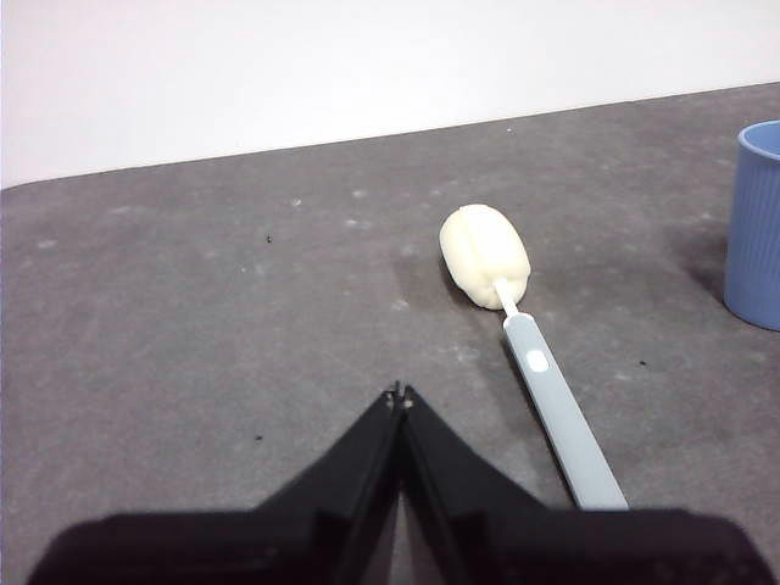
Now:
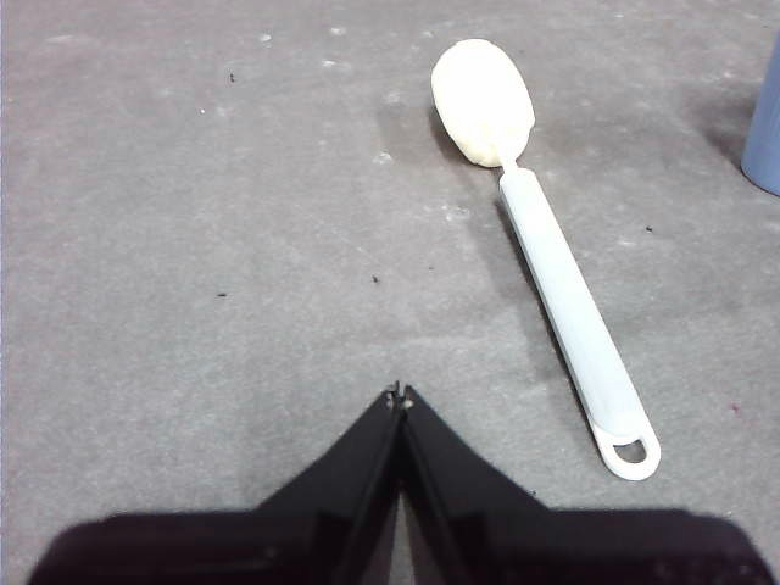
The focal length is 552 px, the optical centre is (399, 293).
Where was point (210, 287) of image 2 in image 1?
[247, 430]
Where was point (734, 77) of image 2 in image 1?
[712, 218]
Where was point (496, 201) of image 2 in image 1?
[502, 341]
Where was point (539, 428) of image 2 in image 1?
hidden
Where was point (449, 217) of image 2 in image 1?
[460, 357]
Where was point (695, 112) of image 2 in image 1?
[678, 252]
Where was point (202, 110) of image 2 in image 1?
[243, 269]
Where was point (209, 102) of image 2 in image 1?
[249, 262]
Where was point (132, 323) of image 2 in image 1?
[179, 467]
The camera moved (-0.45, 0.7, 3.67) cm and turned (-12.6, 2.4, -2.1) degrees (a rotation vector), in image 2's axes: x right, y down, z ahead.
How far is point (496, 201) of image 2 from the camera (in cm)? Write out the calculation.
In image 1: (502, 341)
Lens distortion: small
With the camera's turn undone = (502, 341) rotated by (12.6, -2.4, 2.1) degrees = (479, 222)
Parallax in y = 222 − 201 = 21 px
Pixels from centre = 222 − 293 = -71 px
Depth = (focal length × move down − pixels from centre × move ahead) ÷ parallax = (552 × 0.7 − (-71) × 3.67) ÷ 21 = (386.4 − (-260.57)) ÷ 21 = 646.97 ÷ 21 = 30.8 cm
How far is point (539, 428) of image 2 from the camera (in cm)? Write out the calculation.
In image 1: hidden, so can't triangulate
Estimated depth ≈ 20.7 cm
